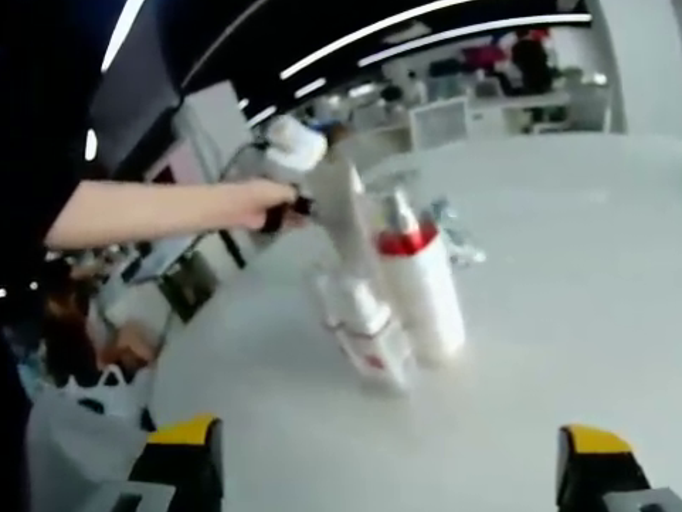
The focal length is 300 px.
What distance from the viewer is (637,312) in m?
0.171

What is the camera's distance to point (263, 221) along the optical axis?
391mm

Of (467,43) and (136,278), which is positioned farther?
(467,43)

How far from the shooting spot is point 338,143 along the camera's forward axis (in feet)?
8.868

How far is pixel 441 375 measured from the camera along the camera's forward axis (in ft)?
0.763

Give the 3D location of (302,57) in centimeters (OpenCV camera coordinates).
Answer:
(-75.2, -322.0, 408.9)

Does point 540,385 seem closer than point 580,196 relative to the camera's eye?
Yes

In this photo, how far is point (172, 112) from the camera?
0.573 meters

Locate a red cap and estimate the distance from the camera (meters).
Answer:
(410, 240), 0.197 meters

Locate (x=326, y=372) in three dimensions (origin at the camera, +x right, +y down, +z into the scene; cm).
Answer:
(-1.7, 12.0, 29.7)

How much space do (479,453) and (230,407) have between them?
279 mm

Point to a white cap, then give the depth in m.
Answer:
(297, 145), 0.335 m

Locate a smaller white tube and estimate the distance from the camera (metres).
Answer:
(367, 334), 0.203 metres

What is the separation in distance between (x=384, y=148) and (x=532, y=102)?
4.342 ft

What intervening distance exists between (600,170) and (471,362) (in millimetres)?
531

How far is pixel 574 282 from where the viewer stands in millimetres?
242

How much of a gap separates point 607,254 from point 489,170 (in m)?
0.419

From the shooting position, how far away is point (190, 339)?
1.703 feet

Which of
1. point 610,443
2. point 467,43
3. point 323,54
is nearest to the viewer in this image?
point 610,443

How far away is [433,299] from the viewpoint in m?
0.211
